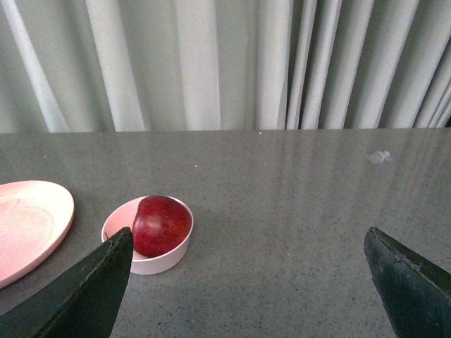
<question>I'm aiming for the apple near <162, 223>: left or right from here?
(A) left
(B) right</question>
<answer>A</answer>
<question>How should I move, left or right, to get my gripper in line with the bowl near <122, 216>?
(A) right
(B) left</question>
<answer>B</answer>
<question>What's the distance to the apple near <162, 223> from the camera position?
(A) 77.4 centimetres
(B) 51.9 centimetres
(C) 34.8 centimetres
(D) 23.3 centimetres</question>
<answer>C</answer>
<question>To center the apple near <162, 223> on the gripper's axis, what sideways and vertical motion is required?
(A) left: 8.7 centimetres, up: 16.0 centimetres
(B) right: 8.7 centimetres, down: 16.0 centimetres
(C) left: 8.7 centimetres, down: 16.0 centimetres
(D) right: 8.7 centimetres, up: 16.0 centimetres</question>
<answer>C</answer>
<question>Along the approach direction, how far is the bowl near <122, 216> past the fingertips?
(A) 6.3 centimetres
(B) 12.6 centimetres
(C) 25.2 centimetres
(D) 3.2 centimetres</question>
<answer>C</answer>
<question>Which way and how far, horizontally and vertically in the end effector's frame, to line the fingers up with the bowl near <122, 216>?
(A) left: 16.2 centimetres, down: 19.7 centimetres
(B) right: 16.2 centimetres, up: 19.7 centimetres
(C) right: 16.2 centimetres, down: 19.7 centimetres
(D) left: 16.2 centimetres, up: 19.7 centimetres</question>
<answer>A</answer>
